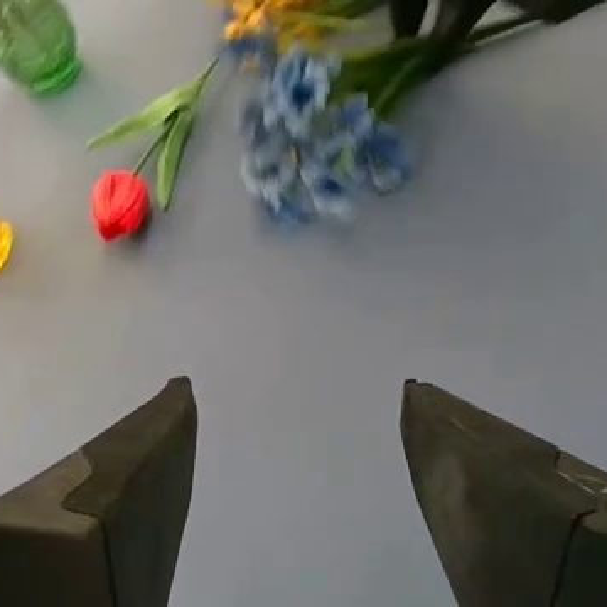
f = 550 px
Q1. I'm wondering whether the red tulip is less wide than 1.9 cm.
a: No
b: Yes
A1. a

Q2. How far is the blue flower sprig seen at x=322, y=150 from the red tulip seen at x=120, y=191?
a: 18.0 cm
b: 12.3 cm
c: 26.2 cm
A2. b

